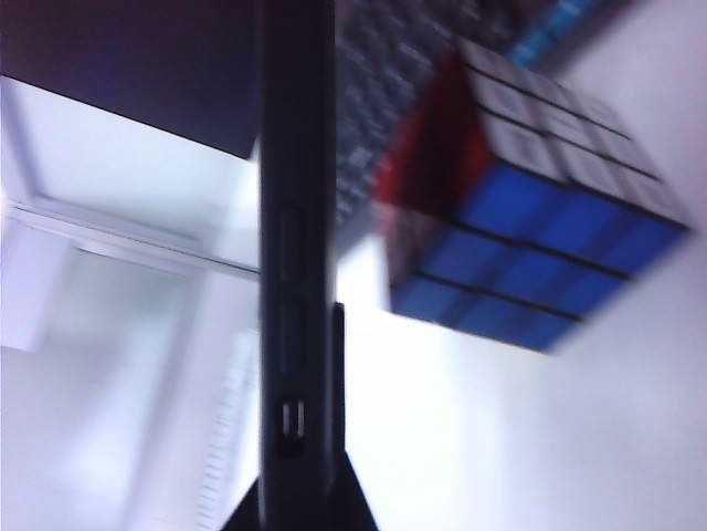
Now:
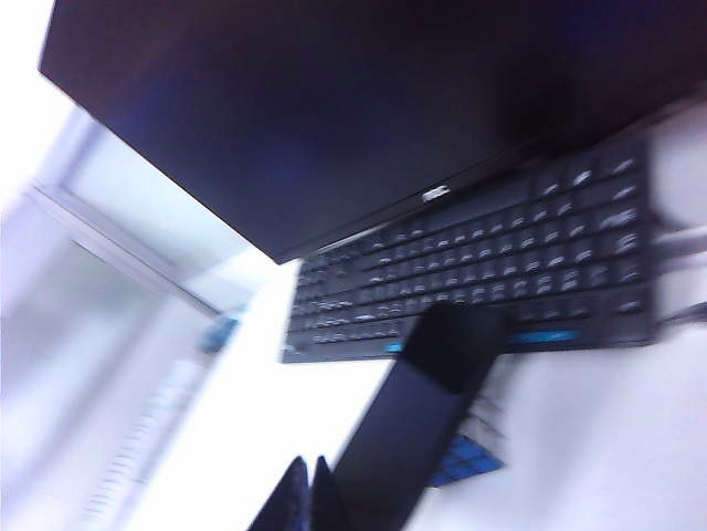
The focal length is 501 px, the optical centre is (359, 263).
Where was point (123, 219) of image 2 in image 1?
[115, 207]
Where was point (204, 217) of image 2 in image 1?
[181, 160]
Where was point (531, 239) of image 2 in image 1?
out of view
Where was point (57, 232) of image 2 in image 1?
[59, 248]
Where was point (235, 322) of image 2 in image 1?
hidden
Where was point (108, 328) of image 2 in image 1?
[153, 328]
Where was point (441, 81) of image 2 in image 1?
out of view
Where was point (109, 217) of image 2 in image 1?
[103, 211]
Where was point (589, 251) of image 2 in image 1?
out of view
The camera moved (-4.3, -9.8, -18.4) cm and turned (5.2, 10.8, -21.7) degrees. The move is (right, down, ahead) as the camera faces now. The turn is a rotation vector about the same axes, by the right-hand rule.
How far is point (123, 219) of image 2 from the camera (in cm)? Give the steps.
Match in image 1: (115, 207)
Lens distortion: small
Corrected for the turn = (115, 207) rotated by (-5.2, -10.8, 21.7) degrees = (27, 135)
Shift in x = 27 - 123 = -96 px
Pixels from centre = 27 - 359 = -332 px
Depth = (focal length · move right - pixels from centre · move ahead) / shift = (501 · (-4.3) - (-332) · (-18.4)) / (-96) = (-2154.3 - 6108.8) / (-96) = -8263.1 / (-96) = 86.1 cm
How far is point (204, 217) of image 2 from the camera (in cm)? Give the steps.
Match in image 1: (181, 160)
Lens distortion: small
Corrected for the turn = (181, 160) rotated by (-5.2, -10.8, 21.7) degrees = (120, 119)
Shift in y = 119 - 217 = -98 px
Pixels from centre = 119 - 263 = -144 px
Depth = (focal length · move down - pixels from centre · move ahead) / shift = (501 · (-9.8) - (-144) · (-18.4)) / (-98) = (-4909.8 - 2649.6) / (-98) = -7559.4 / (-98) = 77.1 cm
